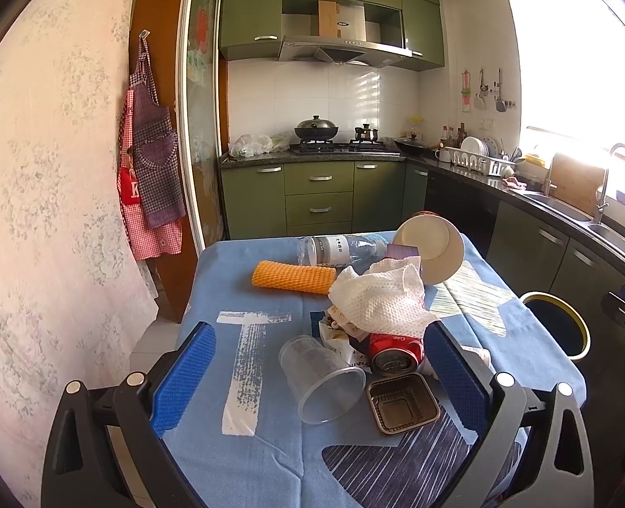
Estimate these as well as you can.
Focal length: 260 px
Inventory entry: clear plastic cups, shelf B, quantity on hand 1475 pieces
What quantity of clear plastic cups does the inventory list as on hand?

1475 pieces

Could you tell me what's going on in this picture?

Two gripper fingers with blue pads reach over a cloth-covered table holding a pile of used packaging and other items, in a kitchen with green cabinets.

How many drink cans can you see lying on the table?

There is one drink can on the table.

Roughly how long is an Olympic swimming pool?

50 metres

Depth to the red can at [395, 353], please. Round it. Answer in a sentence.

The red can at [395, 353] sits about 10 inches away.

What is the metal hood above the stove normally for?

Drawing away cooking smoke and steam

